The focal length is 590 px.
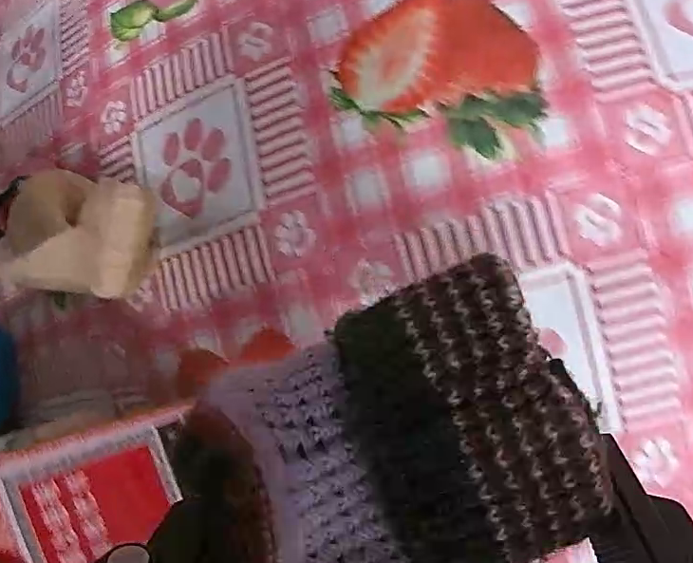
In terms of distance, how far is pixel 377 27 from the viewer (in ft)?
0.776

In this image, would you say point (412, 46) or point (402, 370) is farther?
point (412, 46)

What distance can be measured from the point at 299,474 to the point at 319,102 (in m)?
0.196

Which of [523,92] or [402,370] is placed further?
[523,92]

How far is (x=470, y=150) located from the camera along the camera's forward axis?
22.2cm

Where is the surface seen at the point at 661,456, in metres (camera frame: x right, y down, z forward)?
(0.120, 0.068, 0.195)

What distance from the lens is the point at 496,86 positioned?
8.56 inches

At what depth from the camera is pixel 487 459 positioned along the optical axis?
0.080 meters

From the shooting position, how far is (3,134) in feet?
1.094

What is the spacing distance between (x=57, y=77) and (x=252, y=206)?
0.174 m

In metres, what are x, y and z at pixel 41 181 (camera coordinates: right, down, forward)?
(-0.131, -0.042, 0.223)

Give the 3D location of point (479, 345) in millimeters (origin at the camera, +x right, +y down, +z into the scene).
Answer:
(20, 10, 87)

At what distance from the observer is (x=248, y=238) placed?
10.20 inches

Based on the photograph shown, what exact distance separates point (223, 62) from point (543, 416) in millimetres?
241

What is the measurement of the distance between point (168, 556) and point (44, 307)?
0.280m

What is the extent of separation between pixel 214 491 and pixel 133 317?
220 millimetres

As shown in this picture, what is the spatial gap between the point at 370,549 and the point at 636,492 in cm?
4.5

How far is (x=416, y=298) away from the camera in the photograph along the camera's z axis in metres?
0.094

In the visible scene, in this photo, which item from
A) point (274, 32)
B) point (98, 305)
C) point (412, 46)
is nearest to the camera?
point (412, 46)

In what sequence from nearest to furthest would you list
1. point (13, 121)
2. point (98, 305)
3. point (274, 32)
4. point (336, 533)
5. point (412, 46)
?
point (336, 533) → point (412, 46) → point (274, 32) → point (98, 305) → point (13, 121)

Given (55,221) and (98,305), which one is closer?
(55,221)

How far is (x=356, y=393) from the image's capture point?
90mm

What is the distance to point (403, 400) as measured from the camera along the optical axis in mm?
86
